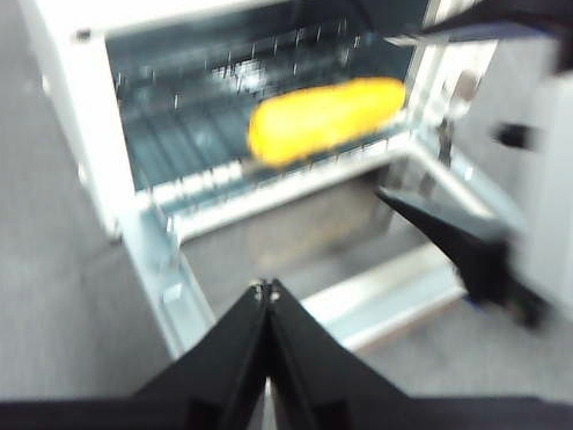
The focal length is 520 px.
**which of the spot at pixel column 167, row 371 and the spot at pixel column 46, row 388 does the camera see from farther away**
the spot at pixel column 46, row 388

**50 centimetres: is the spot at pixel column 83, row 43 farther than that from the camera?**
no

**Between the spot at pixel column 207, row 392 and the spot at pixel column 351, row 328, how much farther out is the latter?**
about 26.2 centimetres

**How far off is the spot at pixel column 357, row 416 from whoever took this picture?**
about 5.6 centimetres

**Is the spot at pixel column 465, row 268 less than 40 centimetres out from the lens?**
yes

